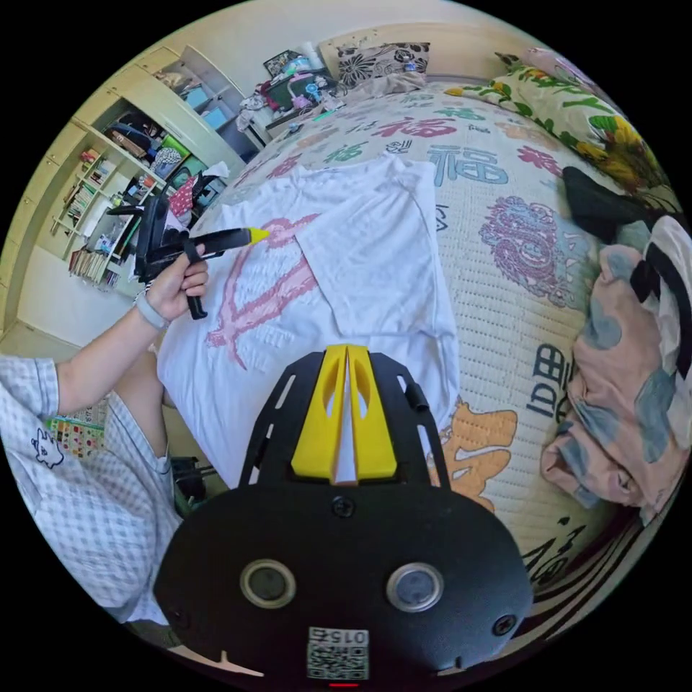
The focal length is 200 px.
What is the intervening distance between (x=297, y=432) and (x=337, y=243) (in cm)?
25.7

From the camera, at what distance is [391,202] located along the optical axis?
0.790 feet

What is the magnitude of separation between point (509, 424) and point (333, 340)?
0.193 m

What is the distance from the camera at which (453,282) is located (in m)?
0.186

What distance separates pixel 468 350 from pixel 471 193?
22.8 cm

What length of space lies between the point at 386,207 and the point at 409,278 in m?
0.130

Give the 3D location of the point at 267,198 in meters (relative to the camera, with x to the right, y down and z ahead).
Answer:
(-0.198, -0.378, 0.398)

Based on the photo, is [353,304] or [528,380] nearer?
[528,380]

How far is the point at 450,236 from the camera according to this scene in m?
0.197

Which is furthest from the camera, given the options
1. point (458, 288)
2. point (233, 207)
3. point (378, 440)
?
point (233, 207)

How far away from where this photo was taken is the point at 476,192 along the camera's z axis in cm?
19.6

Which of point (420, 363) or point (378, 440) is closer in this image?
point (378, 440)

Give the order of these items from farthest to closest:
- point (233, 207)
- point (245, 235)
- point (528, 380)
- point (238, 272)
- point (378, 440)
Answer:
1. point (233, 207)
2. point (238, 272)
3. point (245, 235)
4. point (528, 380)
5. point (378, 440)

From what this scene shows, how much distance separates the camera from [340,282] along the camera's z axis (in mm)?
237

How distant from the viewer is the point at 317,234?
0.905 feet

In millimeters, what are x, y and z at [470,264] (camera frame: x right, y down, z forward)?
(130, -93, 182)

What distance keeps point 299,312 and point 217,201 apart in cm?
88.4

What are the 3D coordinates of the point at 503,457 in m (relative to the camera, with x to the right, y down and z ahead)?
(0.137, 0.093, 0.132)

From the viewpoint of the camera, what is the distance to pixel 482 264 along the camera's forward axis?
177 millimetres

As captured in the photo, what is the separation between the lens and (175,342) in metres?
0.392

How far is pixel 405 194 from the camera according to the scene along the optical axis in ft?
0.775

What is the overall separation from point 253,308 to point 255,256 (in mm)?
120

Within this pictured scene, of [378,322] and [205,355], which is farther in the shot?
[205,355]
